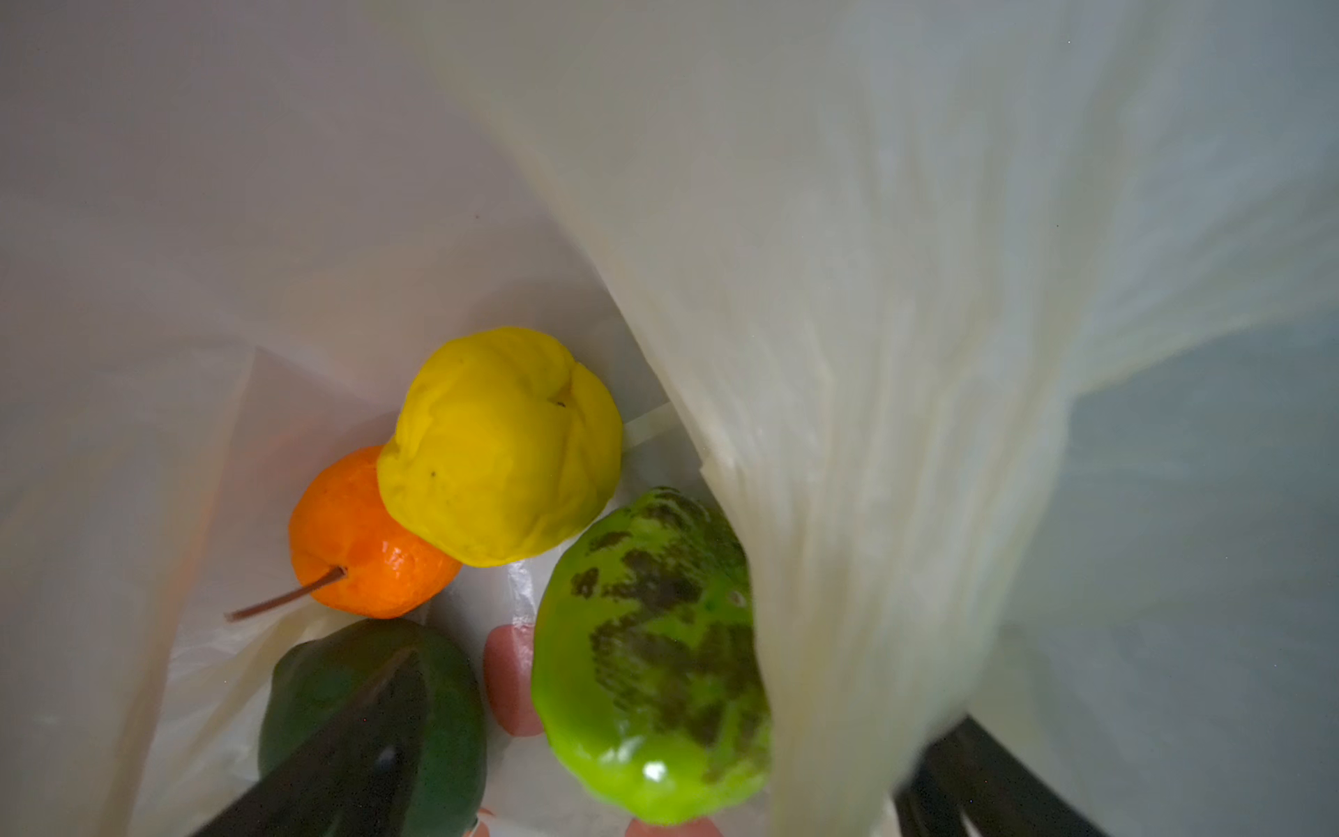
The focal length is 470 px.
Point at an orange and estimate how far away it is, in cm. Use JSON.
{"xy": [353, 535], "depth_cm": 16.3}
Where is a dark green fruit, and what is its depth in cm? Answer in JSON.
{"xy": [319, 688], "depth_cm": 16.2}
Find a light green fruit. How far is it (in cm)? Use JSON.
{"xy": [646, 653], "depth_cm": 8.9}
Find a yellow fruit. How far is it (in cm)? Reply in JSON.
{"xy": [500, 441], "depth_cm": 12.5}
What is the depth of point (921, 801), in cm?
7.8
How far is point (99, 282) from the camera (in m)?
0.249
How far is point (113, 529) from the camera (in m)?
0.256
